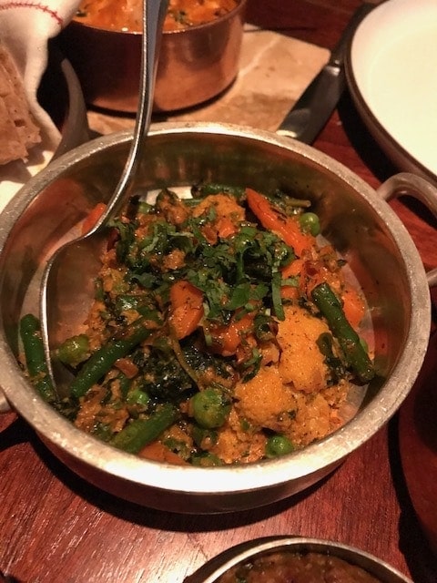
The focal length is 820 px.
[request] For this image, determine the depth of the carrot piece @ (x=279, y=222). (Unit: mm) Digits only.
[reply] 294
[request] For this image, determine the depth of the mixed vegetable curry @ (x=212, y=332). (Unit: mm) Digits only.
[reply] 258
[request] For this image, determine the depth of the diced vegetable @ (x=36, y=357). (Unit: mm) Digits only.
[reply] 260
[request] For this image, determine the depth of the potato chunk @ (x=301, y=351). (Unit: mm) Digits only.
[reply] 261
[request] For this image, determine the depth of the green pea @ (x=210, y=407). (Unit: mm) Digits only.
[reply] 248
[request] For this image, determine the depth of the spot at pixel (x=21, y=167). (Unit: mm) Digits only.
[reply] 317
